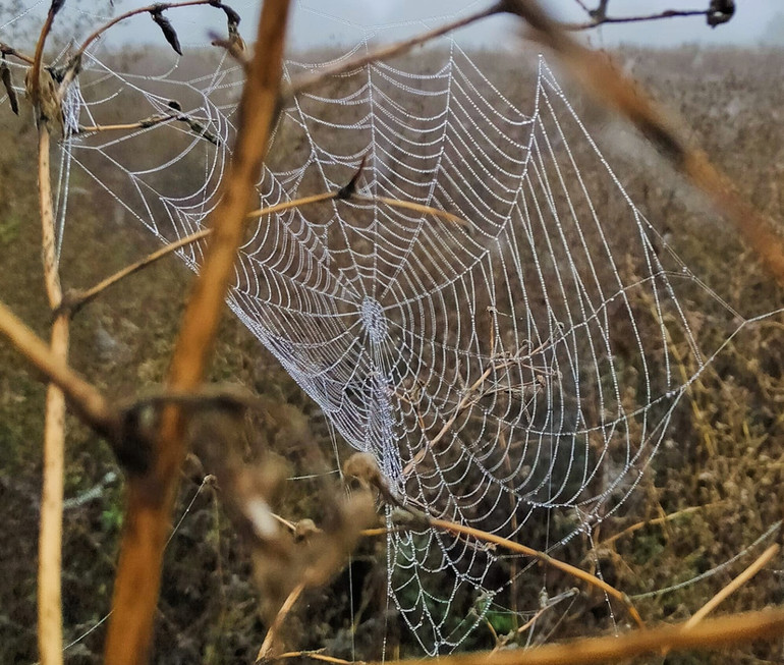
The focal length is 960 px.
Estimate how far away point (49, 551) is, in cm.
32.0
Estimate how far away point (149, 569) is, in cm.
22.7
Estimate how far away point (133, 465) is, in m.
0.225
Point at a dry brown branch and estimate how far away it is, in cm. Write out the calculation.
Pixel: (51, 397)
Opposite edges: (51, 5), (56, 662)
Size in the image = √((56 − 51)² + (662 − 5)²) = 657 px
True size ≈ 22.5 cm
Depth = focal length × true size ÷ size in the image = 960 × 22.5 ÷ 657 = 32.9 cm
